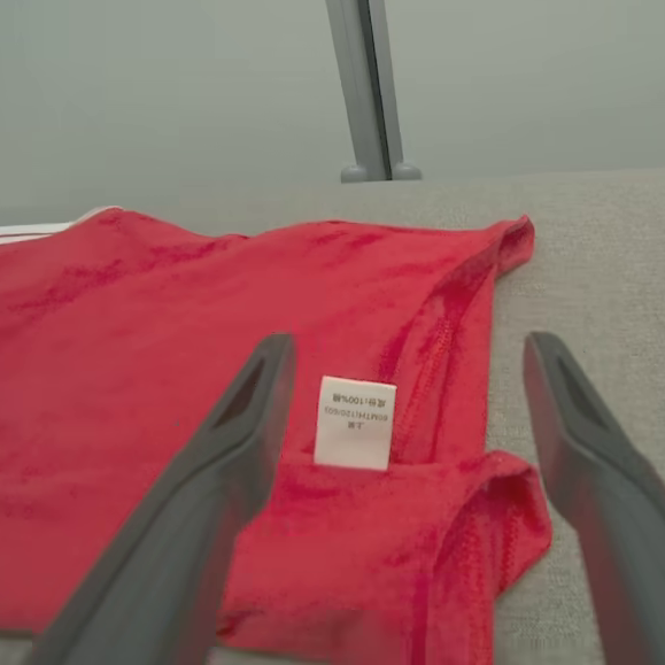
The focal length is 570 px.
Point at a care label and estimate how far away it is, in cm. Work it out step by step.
Position in the image: (354, 422)
Opposite edges: (317, 420), (391, 427)
Size in the image = √((391 - 317)² + (427 - 420)²) = 74 px
Real size ≈ 2.5 cm
Distance from the camera = focal length × real size / size in the image = 570 × 2.5 / 74 = 19.3 cm
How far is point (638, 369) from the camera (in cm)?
24.2
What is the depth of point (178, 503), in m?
0.07
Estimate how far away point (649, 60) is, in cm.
64.7
